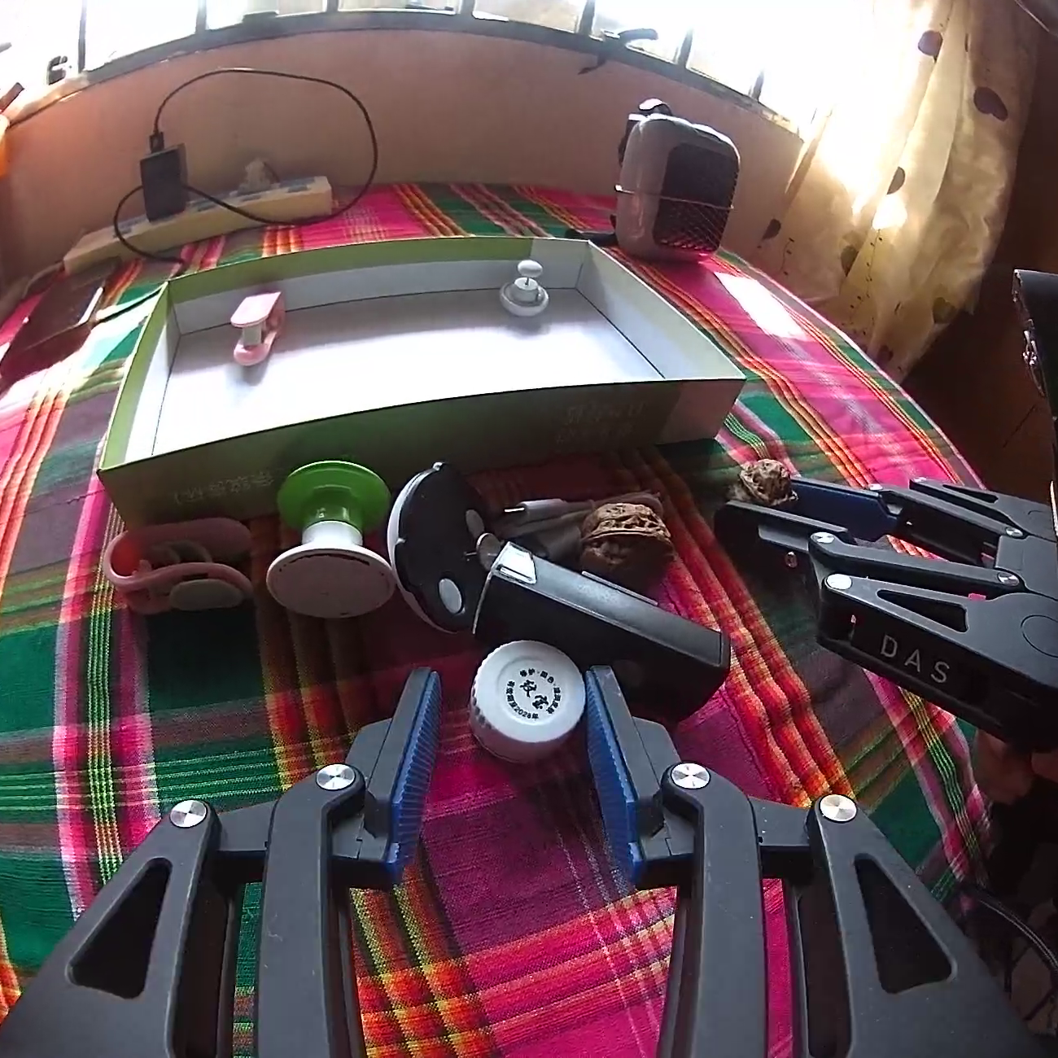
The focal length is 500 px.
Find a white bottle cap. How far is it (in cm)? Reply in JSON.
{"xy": [530, 696], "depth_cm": 11.3}
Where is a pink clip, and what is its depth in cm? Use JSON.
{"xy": [258, 317], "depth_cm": 17.8}
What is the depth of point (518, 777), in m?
0.118
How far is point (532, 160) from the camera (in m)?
0.456
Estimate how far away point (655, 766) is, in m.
0.082
